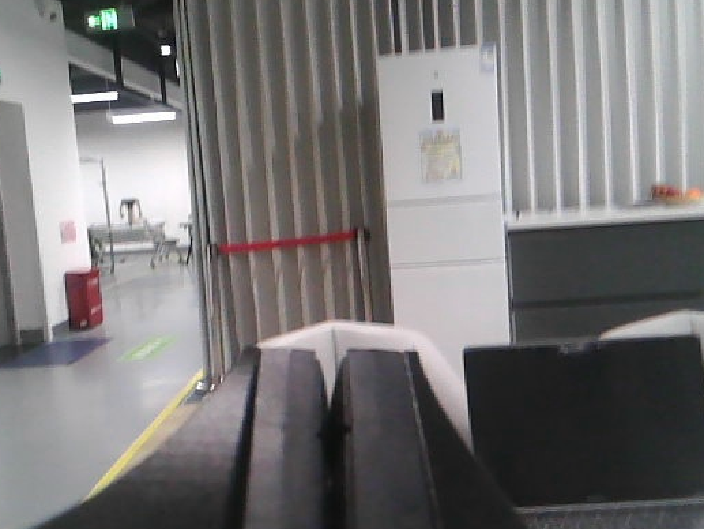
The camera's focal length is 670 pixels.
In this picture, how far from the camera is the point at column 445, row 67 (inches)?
130.6 inches
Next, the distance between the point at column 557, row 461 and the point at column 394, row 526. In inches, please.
34.2 inches
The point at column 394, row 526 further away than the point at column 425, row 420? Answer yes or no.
No
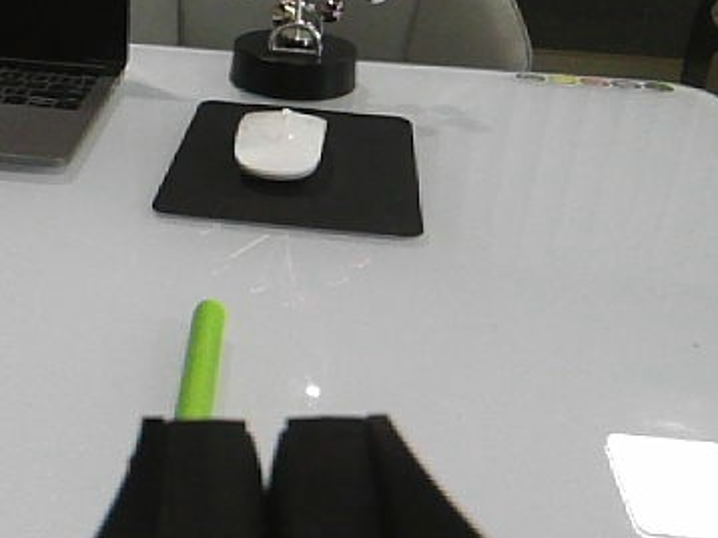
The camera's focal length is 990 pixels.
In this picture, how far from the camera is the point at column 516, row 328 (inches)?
20.0 inches
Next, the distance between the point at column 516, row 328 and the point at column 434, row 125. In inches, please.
11.3 inches
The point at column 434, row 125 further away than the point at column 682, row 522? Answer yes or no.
Yes
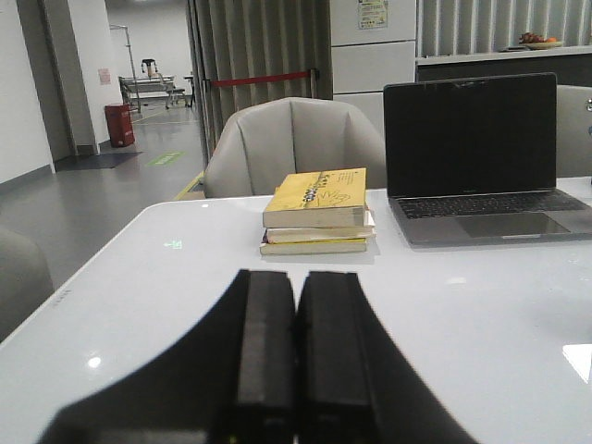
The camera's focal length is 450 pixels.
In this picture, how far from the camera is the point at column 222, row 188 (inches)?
43.2 inches
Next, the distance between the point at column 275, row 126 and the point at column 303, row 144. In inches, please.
3.5 inches
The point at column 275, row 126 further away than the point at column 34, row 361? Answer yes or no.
Yes
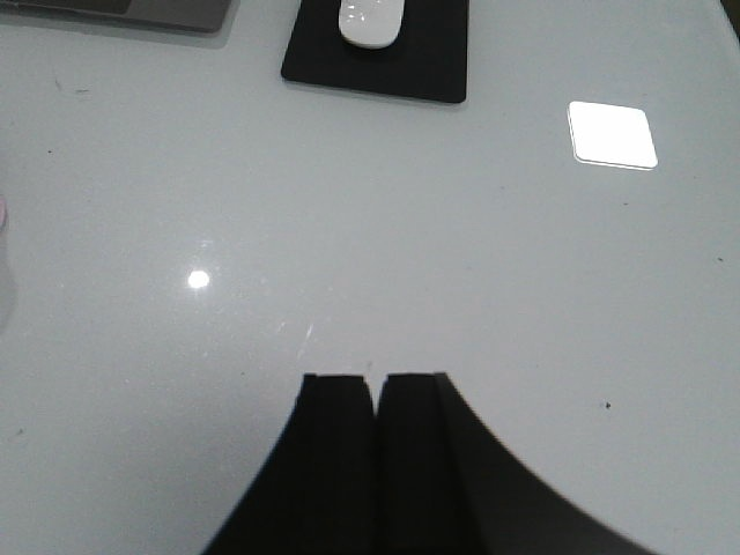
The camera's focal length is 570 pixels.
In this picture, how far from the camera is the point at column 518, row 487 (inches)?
3.1 inches
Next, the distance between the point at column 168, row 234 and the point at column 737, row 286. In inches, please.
16.0 inches
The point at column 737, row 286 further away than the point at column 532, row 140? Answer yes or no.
No
